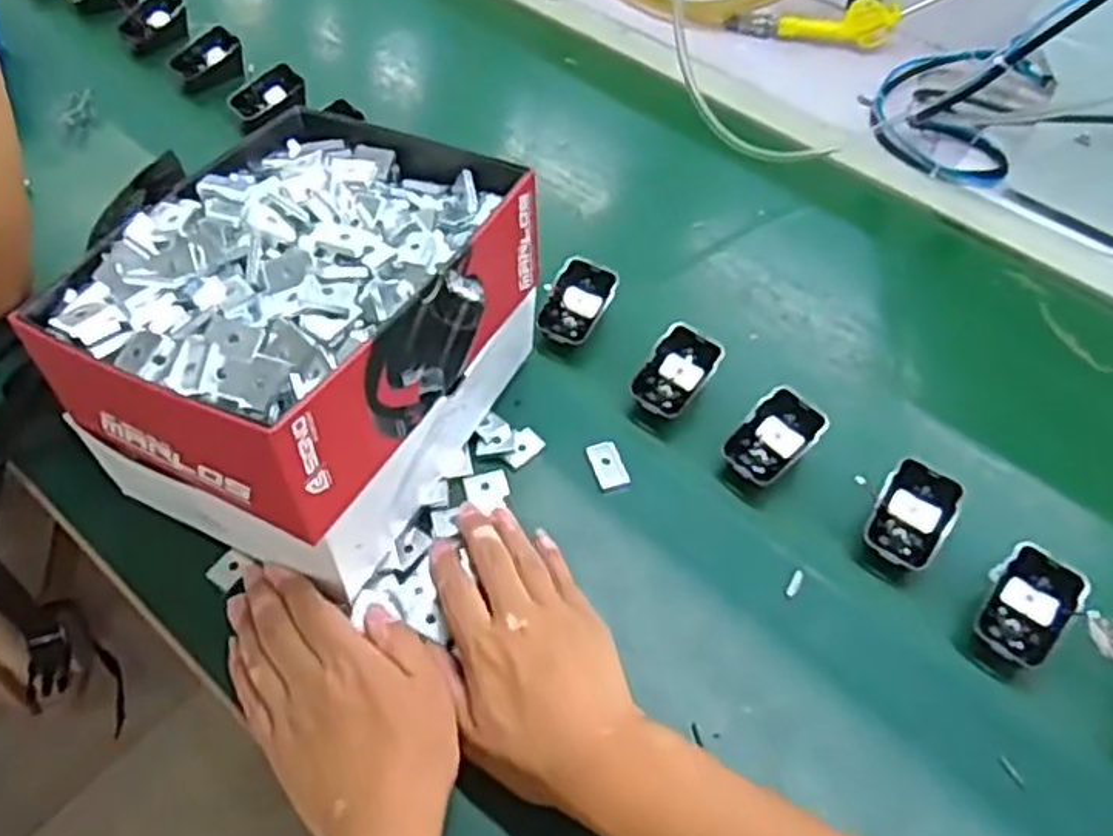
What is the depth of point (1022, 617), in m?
0.536
